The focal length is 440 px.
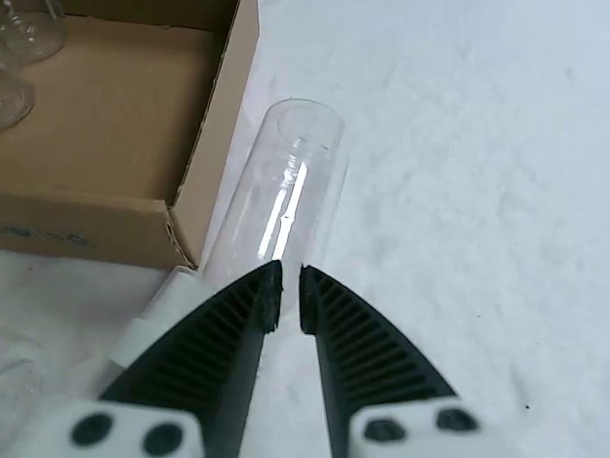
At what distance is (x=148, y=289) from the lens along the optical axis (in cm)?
18.1

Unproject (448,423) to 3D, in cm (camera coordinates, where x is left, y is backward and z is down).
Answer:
(-2.4, -7.4, 3.3)

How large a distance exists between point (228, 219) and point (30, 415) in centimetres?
10.2

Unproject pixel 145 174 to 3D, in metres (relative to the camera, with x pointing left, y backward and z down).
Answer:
(0.073, -0.206, -0.025)

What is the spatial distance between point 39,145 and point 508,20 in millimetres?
264

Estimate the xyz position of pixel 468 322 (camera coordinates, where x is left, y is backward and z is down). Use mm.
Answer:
(-66, -176, 38)

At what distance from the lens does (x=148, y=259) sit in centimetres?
17.7

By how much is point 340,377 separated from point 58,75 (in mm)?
225

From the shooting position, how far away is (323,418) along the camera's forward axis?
16.0cm

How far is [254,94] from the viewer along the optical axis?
230 millimetres

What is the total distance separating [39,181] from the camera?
0.203 meters

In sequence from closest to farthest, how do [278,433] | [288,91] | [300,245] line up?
1. [278,433]
2. [300,245]
3. [288,91]

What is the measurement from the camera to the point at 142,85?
0.230 metres

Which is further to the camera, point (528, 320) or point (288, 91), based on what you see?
point (288, 91)

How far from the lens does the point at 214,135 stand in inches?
7.15

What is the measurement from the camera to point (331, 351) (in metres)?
0.099

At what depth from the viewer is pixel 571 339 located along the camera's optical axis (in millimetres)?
173

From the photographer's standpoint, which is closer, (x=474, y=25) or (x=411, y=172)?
(x=411, y=172)

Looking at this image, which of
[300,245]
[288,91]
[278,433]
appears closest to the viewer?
[278,433]

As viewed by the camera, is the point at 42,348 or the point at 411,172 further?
the point at 411,172

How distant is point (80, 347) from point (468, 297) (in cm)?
15.5

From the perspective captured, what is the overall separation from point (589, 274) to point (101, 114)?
237 millimetres

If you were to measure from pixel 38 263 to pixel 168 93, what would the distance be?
0.335 ft
